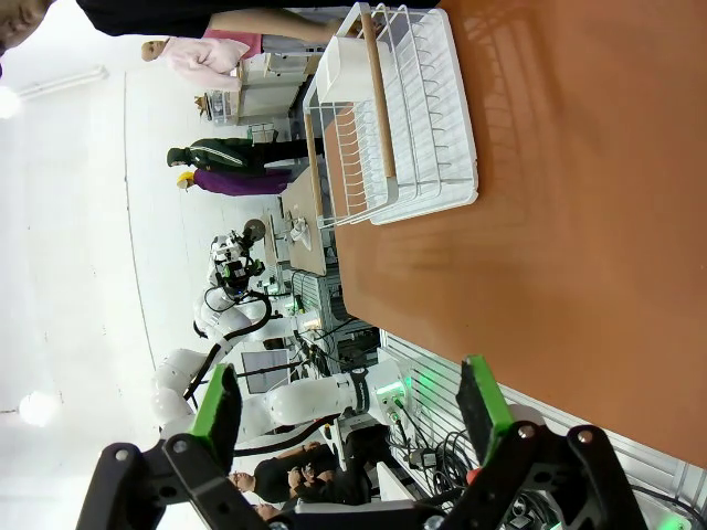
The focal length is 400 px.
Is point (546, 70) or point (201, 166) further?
point (201, 166)

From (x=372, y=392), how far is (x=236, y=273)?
0.531 metres

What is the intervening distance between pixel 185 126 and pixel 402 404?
470.4 centimetres

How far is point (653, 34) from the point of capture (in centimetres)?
23.0

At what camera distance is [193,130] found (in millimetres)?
4598

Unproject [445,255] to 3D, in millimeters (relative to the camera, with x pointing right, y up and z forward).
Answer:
(150, 30, 653)

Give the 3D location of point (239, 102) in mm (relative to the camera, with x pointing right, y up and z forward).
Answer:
(-1427, 2120, 4516)

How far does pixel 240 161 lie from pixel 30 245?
293.6cm

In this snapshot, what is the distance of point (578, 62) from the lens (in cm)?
32.4

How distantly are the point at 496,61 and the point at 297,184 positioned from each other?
2118mm

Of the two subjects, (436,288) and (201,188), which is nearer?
(436,288)

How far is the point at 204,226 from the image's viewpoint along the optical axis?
4658 millimetres

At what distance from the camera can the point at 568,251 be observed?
0.392 meters

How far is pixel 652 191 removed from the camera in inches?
10.95

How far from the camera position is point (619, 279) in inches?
12.95

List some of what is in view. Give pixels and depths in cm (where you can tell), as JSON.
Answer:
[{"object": "table", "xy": [586, 221], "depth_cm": 36.3}, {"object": "basket", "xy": [398, 123]}]

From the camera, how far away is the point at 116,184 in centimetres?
421.8

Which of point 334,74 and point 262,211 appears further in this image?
point 262,211
